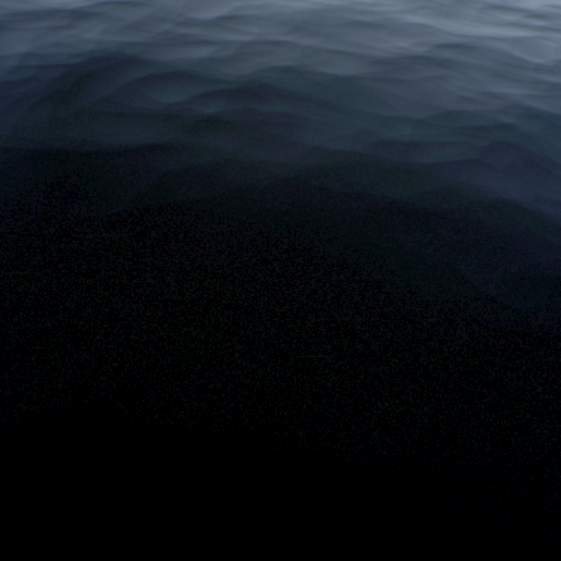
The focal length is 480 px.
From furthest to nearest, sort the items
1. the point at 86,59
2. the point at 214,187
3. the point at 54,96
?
1. the point at 86,59
2. the point at 54,96
3. the point at 214,187

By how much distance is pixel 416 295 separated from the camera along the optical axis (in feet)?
44.4

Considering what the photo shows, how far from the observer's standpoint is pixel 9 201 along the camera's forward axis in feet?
45.0

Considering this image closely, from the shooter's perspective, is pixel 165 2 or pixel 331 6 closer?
pixel 165 2

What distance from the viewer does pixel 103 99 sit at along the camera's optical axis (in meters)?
19.2

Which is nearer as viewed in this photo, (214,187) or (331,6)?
(214,187)

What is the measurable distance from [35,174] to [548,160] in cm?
1949

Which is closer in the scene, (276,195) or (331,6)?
(276,195)

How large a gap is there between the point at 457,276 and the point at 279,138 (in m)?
8.66

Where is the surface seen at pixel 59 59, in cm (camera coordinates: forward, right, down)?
(2130, -1037, -1038)

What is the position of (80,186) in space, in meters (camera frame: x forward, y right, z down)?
(14.77, -6.46, -3.05)

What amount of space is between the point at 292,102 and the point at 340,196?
7.11m

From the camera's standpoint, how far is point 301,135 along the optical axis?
62.8ft

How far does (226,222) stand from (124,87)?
10083 millimetres

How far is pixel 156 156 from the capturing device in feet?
54.5

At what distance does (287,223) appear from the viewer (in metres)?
14.9

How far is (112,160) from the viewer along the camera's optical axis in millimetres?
16034

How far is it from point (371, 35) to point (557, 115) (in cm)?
1169

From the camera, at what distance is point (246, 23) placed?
28129 millimetres

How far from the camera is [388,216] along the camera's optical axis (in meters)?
16.0

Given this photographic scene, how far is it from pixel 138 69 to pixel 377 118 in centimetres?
1117

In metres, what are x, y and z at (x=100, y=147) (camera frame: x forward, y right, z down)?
(16.53, -6.46, -4.79)

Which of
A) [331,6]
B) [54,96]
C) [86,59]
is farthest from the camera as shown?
[331,6]
